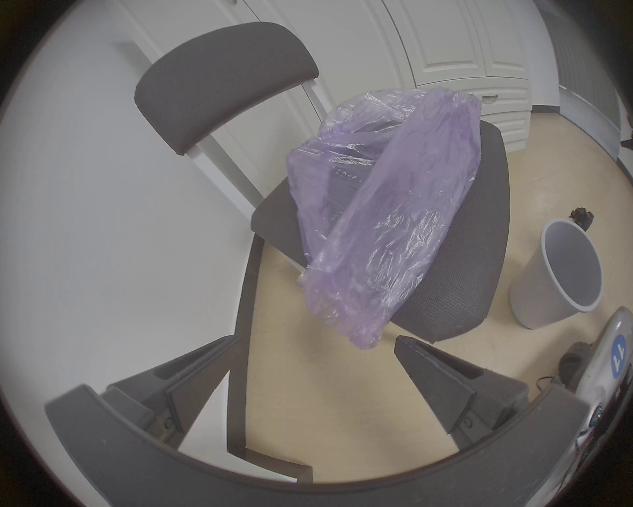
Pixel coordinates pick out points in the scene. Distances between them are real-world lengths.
From the spot at (358, 390) to the spot at (418, 348) it is 0.49 metres.
From the spot at (247, 404) to the spot at (413, 351) it is 0.77 metres.
From the spot at (188, 262) to the spot at (335, 382) it is 0.67 metres.
Of the spot at (358, 390) and the spot at (247, 404), the one with the larger depth is the spot at (247, 404).
The z-distance from the camera to the spot at (439, 257) is 0.11 metres.
The camera sees the spot at (335, 382) at a depth of 0.45 metres.
From the viewpoint of this photo, the spot at (188, 262) is 0.56 metres away.
